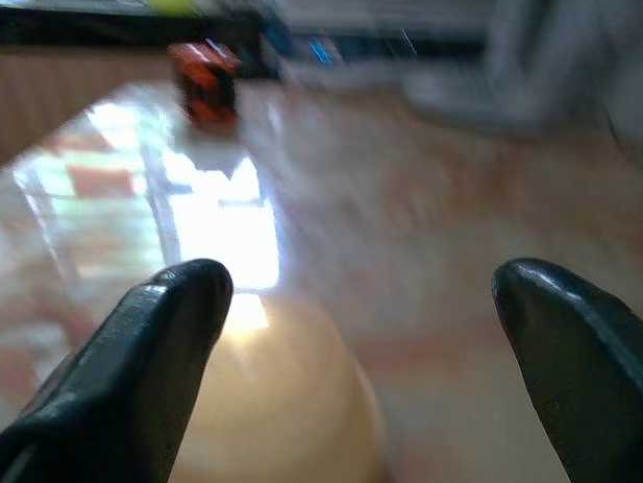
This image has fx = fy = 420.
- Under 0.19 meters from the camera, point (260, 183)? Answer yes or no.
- No.
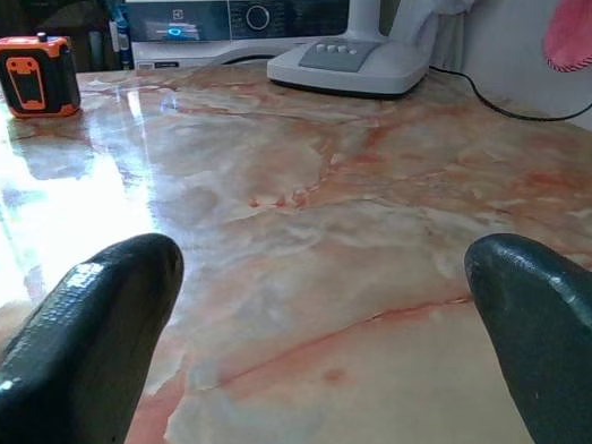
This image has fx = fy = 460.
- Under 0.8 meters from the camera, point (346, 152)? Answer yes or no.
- Yes.
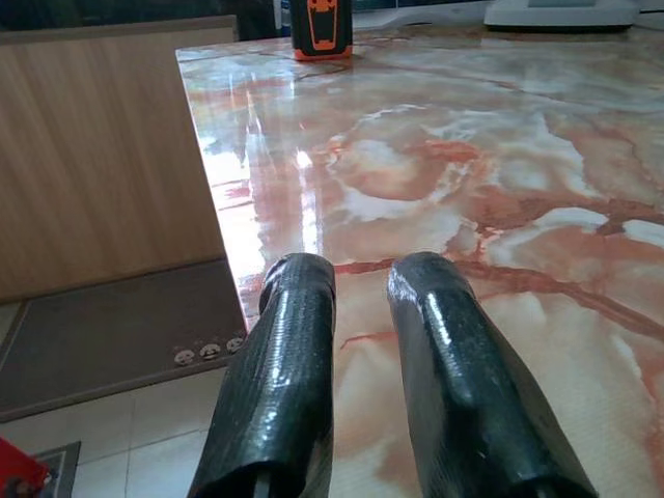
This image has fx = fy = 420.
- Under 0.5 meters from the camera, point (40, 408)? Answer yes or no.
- No.
